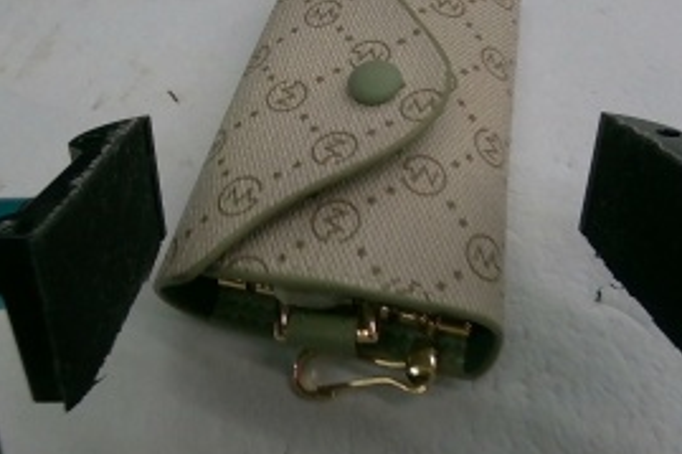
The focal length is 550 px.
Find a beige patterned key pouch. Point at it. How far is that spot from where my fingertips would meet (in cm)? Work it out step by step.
Where the fingertips would meet: at (372, 209), depth ≈ 11.2 cm
Beige patterned key pouch: at (335, 254), depth ≈ 9.1 cm
Ahead = object depth − fingertip depth = 9.1 − 11.2 = -2.1 cm
Right of the fingertips ≈ -0.8 cm
Down from the fingertips ≈ 0.6 cm
Total distance = √(ahead² + right² + down²) = √((-2.1)² + (-0.8)² + 0.6²) = 2.3 cm
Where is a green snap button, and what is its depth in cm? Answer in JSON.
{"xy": [376, 82], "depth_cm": 10.2}
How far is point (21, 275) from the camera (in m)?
0.066
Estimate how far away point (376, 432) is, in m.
0.100
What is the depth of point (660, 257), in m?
0.085
